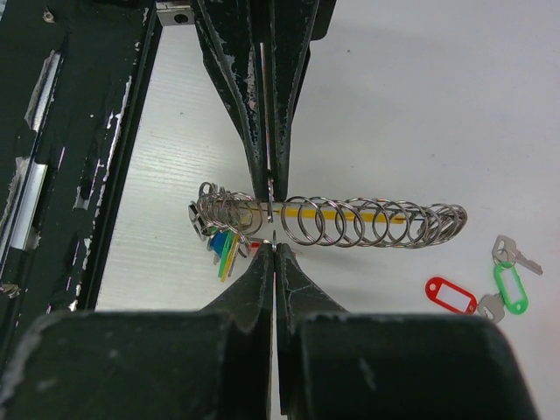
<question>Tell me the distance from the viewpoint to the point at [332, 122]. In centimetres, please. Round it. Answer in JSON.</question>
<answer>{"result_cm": 31}</answer>
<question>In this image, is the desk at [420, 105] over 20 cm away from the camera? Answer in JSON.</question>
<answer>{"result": true}</answer>
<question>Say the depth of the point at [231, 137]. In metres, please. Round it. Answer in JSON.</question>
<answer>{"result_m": 0.30}</answer>
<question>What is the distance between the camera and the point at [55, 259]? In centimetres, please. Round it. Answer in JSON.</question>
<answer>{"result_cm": 26}</answer>
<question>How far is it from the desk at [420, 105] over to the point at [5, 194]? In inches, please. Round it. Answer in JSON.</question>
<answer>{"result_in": 14}</answer>
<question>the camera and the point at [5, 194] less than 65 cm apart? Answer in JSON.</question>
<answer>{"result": true}</answer>
